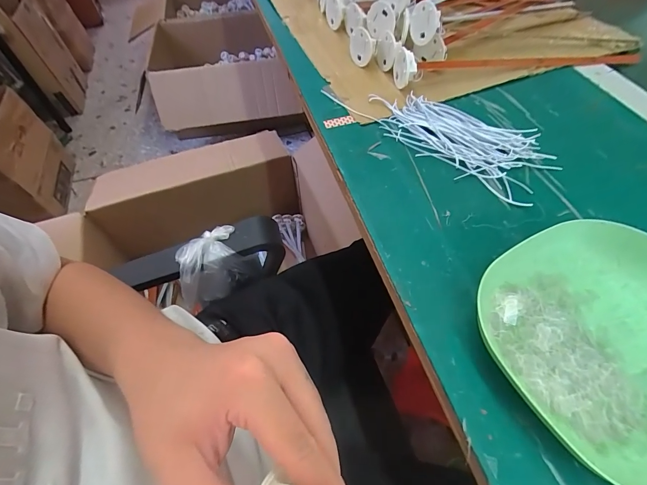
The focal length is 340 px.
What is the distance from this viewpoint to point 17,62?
1528 millimetres

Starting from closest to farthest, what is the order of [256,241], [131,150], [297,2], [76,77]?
1. [256,241]
2. [297,2]
3. [131,150]
4. [76,77]

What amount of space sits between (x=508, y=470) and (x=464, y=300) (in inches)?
3.81

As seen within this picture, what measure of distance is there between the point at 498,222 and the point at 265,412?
8.71 inches

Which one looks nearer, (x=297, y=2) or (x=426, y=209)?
(x=426, y=209)

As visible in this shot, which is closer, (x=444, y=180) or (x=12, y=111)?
(x=444, y=180)

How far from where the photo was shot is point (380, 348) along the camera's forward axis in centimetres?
98.5

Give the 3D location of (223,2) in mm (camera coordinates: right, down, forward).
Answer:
(-673, -1619, 2262)

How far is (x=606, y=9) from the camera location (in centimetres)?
56.6

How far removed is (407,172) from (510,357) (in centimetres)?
16.8

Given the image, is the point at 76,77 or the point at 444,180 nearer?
the point at 444,180

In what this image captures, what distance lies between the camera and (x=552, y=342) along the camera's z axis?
20.6cm

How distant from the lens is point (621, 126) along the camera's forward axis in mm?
321

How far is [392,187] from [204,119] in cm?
133.4

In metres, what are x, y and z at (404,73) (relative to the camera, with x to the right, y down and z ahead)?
(0.082, -0.173, 0.343)

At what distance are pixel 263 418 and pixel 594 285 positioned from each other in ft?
0.764

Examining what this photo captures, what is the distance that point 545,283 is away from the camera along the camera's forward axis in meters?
0.229

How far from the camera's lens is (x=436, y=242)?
25.9cm

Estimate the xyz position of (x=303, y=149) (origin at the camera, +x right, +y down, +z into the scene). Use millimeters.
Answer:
(-58, -265, 957)

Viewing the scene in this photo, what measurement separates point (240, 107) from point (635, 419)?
142.2cm

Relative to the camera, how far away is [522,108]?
0.341m

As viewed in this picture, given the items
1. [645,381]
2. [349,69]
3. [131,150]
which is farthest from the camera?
[131,150]

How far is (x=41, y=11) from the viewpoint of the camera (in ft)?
5.914
